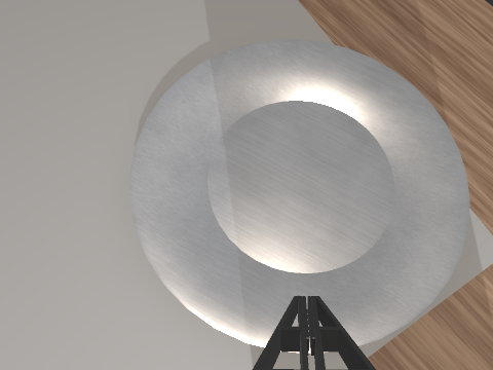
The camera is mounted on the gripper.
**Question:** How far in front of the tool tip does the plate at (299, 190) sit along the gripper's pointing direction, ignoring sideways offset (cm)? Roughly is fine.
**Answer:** roughly 17 centimetres

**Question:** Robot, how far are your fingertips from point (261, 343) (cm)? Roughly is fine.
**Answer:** roughly 12 centimetres

